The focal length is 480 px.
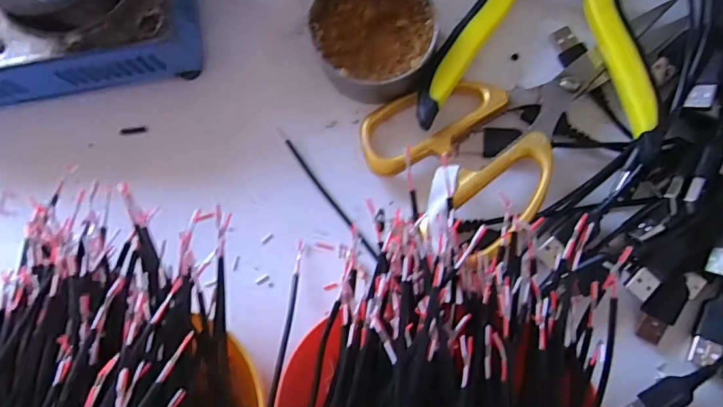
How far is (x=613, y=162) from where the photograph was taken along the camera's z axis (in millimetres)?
230

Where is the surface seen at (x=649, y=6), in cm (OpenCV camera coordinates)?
(15.5, -10.6, 24.2)

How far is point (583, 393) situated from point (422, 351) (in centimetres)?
7.0

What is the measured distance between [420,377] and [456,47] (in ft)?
0.52

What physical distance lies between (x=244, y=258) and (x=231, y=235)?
0.01m

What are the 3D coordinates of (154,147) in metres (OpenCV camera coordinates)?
(-0.109, -0.031, 0.269)

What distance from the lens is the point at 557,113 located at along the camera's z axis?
0.23 meters

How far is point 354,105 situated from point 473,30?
0.07 m

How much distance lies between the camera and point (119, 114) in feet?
0.89

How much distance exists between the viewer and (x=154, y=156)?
267mm

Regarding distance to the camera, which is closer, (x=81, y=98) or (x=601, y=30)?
(x=601, y=30)

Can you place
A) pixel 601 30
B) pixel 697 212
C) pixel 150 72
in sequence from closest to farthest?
pixel 697 212 < pixel 601 30 < pixel 150 72

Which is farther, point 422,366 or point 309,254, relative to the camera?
point 309,254

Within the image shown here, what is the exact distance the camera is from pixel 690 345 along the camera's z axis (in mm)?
220

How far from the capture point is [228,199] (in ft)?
0.85

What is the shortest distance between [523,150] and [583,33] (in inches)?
3.06

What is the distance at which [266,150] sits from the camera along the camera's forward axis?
0.852 feet

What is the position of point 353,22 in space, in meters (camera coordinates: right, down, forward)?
(-0.004, -0.095, 0.250)

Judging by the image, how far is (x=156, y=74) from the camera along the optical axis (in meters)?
0.26

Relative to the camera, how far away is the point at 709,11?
22.4 cm

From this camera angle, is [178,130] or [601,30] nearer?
[601,30]

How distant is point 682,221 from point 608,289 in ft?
0.21

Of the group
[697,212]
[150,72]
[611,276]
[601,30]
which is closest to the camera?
[611,276]
